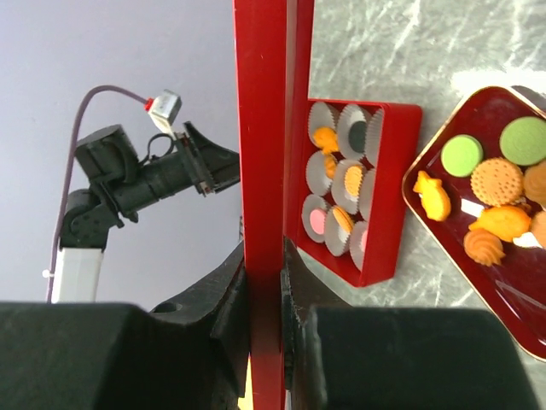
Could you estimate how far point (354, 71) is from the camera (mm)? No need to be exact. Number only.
509
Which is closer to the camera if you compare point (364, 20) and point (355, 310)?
point (355, 310)
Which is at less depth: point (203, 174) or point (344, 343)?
point (344, 343)
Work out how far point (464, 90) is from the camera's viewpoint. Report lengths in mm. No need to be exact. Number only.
366
